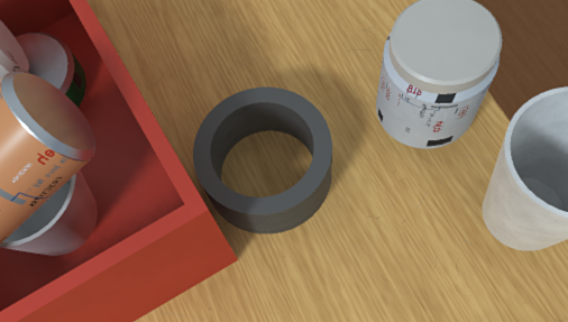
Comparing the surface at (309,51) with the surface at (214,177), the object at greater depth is the surface at (309,51).
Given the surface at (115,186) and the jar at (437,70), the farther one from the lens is the surface at (115,186).
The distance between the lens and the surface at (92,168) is 484 mm.
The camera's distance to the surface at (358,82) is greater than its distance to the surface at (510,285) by 75 mm.
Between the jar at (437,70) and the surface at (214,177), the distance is 166 mm.
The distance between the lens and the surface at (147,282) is 380 mm.
